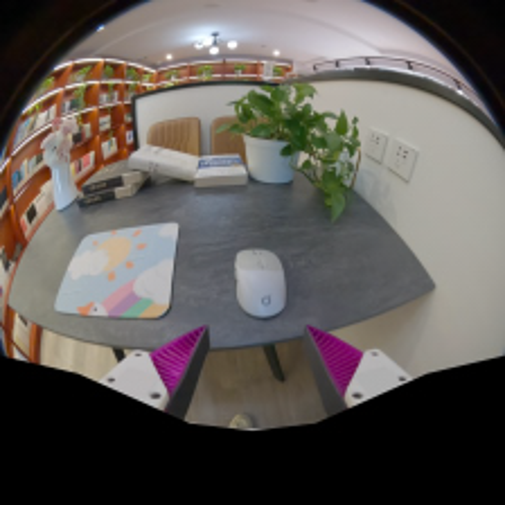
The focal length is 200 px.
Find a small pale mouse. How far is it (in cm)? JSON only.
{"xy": [260, 278], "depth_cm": 23.4}
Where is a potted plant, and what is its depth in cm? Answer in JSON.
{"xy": [278, 125], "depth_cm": 37.3}
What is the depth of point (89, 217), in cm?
38.9
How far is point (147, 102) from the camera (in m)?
0.990
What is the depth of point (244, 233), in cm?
35.5
